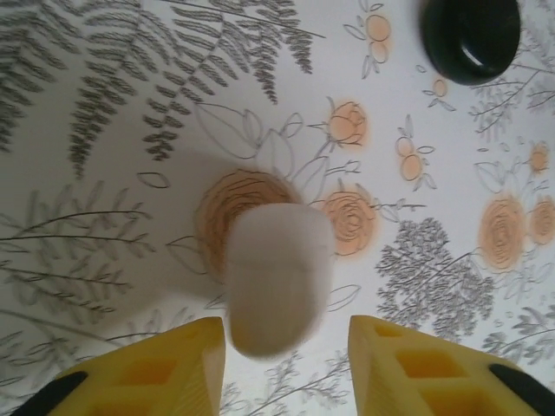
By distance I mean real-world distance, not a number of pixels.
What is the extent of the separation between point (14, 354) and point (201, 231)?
6.0 centimetres

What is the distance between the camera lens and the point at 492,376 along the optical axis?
0.062 metres

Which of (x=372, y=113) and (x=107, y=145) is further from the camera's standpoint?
(x=372, y=113)

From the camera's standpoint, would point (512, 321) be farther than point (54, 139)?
Yes

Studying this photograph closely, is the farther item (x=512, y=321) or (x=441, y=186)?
(x=512, y=321)

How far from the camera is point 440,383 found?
62mm

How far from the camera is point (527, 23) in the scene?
0.188 m

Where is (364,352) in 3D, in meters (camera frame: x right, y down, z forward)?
(0.020, 0.034, 0.080)

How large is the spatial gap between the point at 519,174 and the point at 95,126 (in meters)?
0.211

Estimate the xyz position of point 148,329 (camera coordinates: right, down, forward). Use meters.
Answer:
(-0.041, 0.038, 0.106)

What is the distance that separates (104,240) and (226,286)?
4.1 centimetres

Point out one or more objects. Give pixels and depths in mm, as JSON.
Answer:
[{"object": "black disc", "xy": [471, 36], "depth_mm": 141}, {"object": "white rounded case", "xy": [277, 277], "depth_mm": 88}]

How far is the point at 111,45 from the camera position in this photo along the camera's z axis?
0.323 feet

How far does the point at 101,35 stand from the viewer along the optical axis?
97mm

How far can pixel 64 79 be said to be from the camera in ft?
0.307

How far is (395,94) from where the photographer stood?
14.7 centimetres

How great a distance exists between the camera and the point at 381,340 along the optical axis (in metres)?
0.079

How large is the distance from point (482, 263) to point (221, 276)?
14.2 cm
